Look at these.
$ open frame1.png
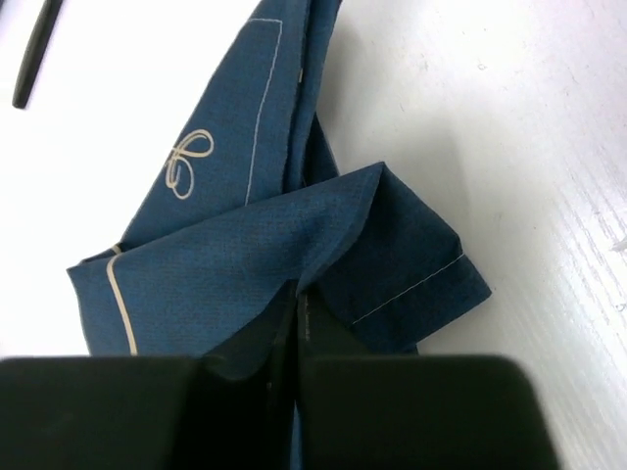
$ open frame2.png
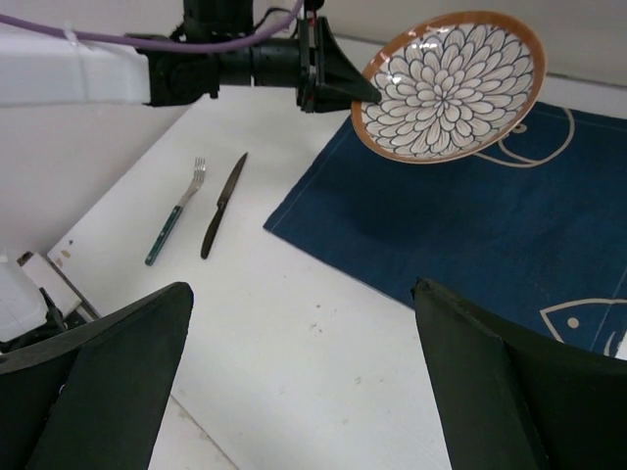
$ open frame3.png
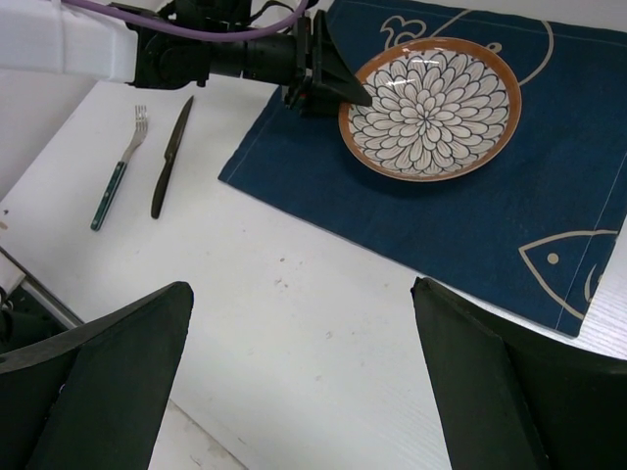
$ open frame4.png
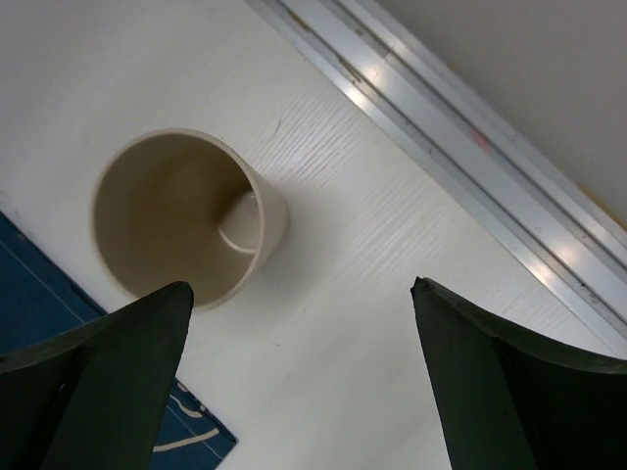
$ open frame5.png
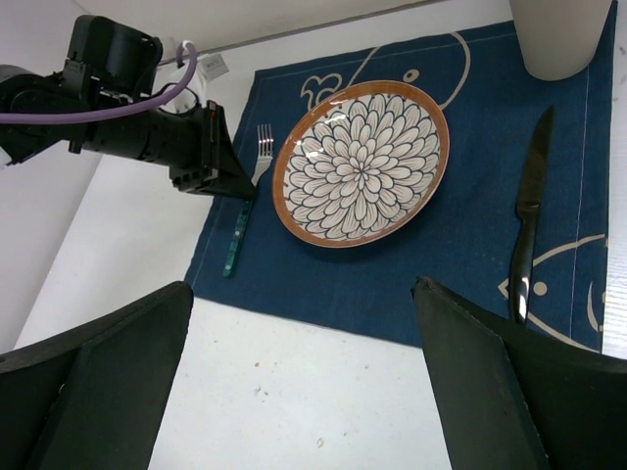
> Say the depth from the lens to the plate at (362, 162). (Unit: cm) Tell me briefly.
Somewhere near 44.6 cm.
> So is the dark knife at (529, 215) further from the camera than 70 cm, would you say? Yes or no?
No.
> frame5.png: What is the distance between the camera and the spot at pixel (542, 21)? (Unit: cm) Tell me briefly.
Around 31.6 cm.
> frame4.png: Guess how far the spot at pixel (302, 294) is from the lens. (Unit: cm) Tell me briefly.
Roughly 30.4 cm from the viewpoint.
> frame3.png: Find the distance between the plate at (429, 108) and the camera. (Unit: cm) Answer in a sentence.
The plate at (429, 108) sits about 48.0 cm away.
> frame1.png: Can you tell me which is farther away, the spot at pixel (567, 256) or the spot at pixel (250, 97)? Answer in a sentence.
The spot at pixel (250, 97) is the farther one.
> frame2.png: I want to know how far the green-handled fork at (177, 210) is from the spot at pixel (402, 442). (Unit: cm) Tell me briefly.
50.6 cm
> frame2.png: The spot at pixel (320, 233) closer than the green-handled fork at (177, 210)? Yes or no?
Yes.
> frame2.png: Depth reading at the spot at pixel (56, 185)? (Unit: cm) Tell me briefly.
Roughly 72.6 cm from the viewpoint.
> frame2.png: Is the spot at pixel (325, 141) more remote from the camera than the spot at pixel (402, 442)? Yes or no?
Yes.
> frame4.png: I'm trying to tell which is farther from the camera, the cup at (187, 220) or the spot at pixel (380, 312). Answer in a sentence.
The spot at pixel (380, 312) is more distant.
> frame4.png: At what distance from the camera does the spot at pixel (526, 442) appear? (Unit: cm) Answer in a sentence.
The camera is 7.0 cm from the spot at pixel (526, 442).
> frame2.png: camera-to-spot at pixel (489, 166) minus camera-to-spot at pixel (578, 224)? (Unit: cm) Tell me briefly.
Roughly 7.6 cm farther from the camera.
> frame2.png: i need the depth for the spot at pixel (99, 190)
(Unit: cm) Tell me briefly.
78.6 cm from the camera.
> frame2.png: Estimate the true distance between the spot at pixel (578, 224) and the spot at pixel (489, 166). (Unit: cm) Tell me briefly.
Approximately 13.4 cm.
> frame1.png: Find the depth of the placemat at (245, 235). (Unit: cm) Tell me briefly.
15.0 cm from the camera.
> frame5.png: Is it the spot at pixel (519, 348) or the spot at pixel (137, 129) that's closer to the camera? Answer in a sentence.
The spot at pixel (519, 348) is closest.
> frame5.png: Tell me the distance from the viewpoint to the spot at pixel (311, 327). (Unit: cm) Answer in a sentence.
That's 41.1 cm.
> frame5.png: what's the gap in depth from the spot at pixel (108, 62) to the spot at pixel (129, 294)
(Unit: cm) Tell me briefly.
Roughly 22.9 cm farther from the camera.
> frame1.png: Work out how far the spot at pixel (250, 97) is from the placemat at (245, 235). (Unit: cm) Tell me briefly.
Approximately 6.2 cm.
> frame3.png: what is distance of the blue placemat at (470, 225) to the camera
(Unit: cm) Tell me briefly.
Approximately 42.0 cm.
